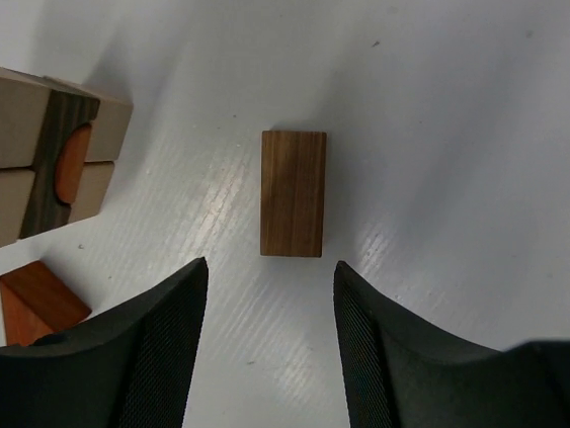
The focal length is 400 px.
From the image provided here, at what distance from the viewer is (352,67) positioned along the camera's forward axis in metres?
0.19

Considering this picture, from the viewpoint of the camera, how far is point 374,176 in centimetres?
19.5

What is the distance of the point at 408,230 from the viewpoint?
19.8 centimetres

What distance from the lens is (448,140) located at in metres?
0.19

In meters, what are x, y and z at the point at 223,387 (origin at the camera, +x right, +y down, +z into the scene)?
(-0.035, 0.098, 0.223)

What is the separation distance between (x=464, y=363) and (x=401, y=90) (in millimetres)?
167

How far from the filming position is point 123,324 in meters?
0.08

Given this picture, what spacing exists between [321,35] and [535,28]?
9.6 centimetres

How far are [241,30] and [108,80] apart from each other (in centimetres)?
7.2

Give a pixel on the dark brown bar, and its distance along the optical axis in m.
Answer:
[293,192], 0.186 m

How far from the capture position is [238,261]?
0.21 metres

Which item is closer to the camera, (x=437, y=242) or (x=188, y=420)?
(x=437, y=242)

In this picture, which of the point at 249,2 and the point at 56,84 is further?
the point at 249,2

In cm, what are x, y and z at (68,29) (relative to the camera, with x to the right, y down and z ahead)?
(-10.8, -9.2, 19.7)

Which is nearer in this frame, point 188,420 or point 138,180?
point 138,180

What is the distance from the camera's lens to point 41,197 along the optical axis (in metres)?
0.16

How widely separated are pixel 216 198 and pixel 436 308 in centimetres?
12.7

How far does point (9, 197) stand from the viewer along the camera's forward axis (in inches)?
5.52

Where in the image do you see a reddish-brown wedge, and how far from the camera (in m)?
(37, 300), 0.195 m
